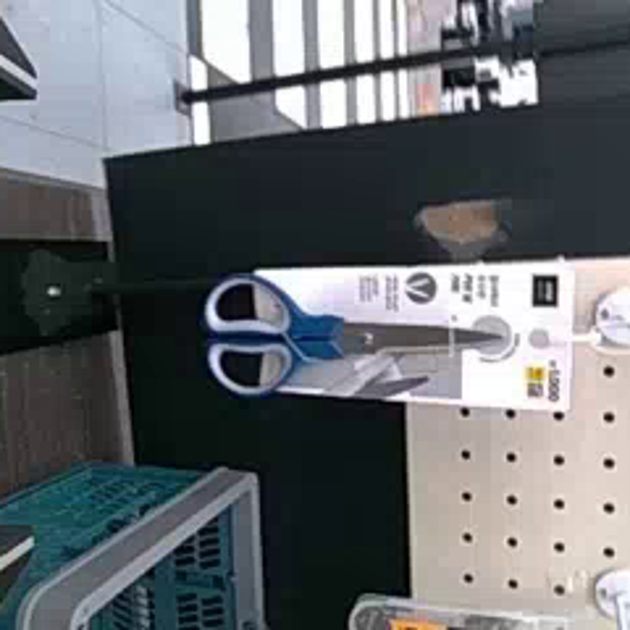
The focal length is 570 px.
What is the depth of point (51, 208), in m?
0.44
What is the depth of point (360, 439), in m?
0.44
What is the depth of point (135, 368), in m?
0.51
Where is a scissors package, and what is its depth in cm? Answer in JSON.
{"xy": [444, 334], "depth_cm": 29.9}
